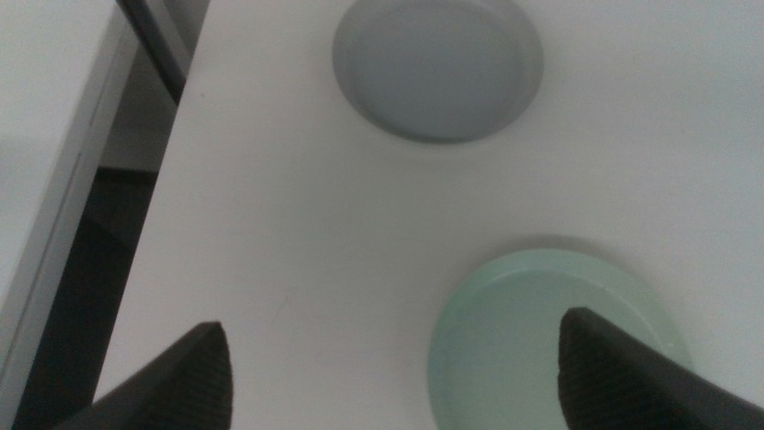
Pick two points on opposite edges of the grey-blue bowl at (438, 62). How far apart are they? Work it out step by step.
Physical size ≈ 19.0 cm
Opposite edges: (336, 71), (542, 71)
Size in the image = 542 - 336 = 206 px
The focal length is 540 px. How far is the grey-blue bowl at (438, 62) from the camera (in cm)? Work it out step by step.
Distance = focal length · physical size / size in the image = 540 · 19.0 / 206 = 49.8 cm
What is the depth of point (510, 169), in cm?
46.0
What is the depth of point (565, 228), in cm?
43.7
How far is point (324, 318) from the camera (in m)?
0.406
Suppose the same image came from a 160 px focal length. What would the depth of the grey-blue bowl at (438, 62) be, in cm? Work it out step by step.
Distance = focal length · physical size / size in the image = 160 · 19.0 / 206 = 14.8 cm
